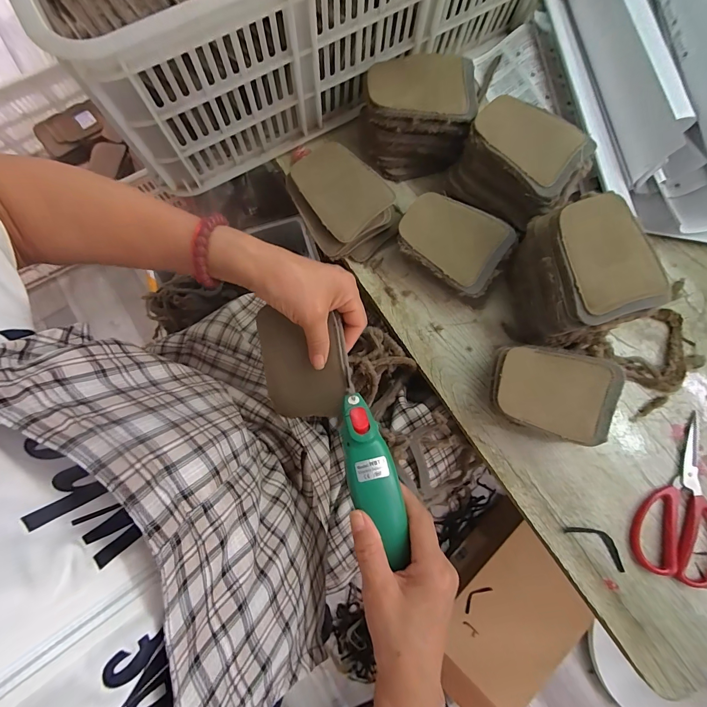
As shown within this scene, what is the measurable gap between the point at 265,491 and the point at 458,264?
0.325 metres

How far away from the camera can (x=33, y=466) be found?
0.177 metres

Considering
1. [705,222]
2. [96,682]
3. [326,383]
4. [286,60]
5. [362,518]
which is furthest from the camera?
[705,222]

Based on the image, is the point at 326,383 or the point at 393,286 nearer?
the point at 326,383

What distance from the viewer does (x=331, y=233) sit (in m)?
0.415

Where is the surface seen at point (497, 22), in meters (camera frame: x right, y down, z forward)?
(0.205, -0.472, 0.499)

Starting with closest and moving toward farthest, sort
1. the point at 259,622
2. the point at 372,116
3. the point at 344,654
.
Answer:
the point at 259,622, the point at 372,116, the point at 344,654

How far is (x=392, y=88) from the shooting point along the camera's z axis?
16.07 inches

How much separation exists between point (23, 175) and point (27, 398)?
181 mm

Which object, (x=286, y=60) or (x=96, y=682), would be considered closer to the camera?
(x=96, y=682)

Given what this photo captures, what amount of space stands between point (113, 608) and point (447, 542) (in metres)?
0.915

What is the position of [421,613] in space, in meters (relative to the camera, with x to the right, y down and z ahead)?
(0.047, 0.178, 0.240)

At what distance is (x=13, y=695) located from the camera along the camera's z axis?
0.136m

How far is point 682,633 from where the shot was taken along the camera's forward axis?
39.2 centimetres

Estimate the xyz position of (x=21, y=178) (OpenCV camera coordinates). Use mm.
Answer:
(-238, -125, 250)

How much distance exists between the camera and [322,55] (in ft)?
1.317

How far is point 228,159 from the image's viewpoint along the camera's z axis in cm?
46.0

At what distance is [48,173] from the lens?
252mm

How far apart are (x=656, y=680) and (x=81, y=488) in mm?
590

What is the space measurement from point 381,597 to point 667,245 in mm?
567

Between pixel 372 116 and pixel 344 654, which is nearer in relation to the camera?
pixel 372 116

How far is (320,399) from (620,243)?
341 millimetres

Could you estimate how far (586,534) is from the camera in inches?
16.12
